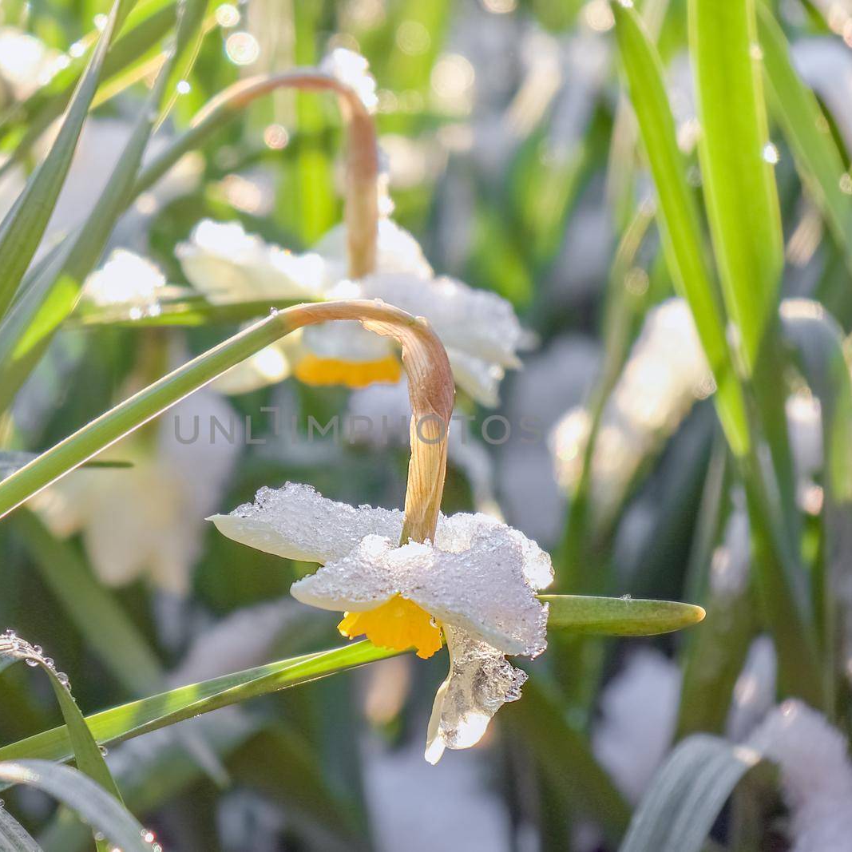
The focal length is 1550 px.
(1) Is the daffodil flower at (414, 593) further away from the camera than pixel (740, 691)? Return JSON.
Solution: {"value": false}
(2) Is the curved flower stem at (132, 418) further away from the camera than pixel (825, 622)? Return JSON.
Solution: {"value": false}
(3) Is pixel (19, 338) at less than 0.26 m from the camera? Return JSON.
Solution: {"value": true}
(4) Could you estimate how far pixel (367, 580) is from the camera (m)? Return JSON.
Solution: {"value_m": 0.168}
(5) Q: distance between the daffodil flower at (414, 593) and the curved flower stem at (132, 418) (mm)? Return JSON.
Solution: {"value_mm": 36}
